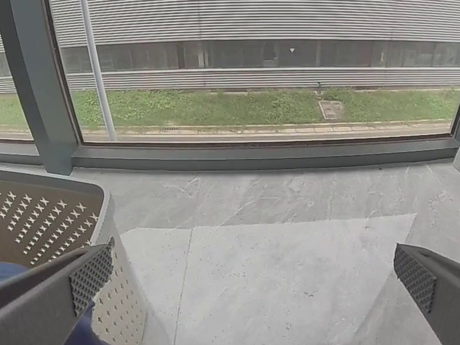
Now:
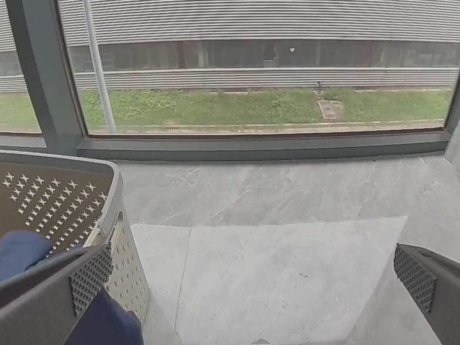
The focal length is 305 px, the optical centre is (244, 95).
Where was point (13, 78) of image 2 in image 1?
[9, 80]
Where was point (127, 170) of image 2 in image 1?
[123, 181]
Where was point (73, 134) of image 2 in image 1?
[67, 142]
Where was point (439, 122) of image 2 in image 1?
[444, 125]
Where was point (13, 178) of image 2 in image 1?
[1, 195]
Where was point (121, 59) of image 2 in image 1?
[121, 60]
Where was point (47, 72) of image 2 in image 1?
[38, 79]
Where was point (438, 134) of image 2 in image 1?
[445, 141]
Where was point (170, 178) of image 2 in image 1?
[168, 189]
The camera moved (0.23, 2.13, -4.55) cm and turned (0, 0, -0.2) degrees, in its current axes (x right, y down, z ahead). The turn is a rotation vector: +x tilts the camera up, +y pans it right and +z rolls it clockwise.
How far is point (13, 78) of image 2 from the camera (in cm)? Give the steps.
Match in image 1: (9, 80)
Lens distortion: too large to triangulate
Depth ≈ 96.8 cm
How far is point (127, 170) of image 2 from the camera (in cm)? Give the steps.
Match in image 1: (123, 181)
Lens distortion: too large to triangulate
Depth ≈ 99.6 cm
